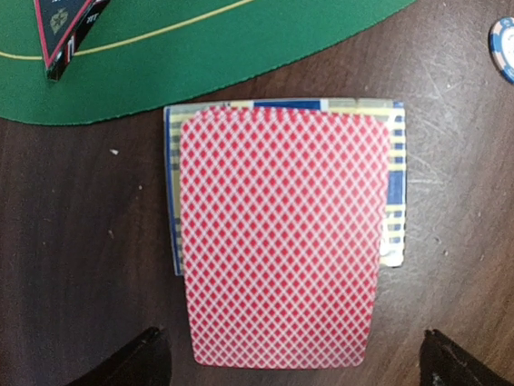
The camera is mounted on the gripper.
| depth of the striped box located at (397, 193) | 11 cm |
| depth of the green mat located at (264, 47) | 12 cm |
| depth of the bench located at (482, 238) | 13 cm |
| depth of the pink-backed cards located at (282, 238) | 9 cm |
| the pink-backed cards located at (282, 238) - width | 6 cm |
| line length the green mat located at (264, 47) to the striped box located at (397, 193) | 8 cm |
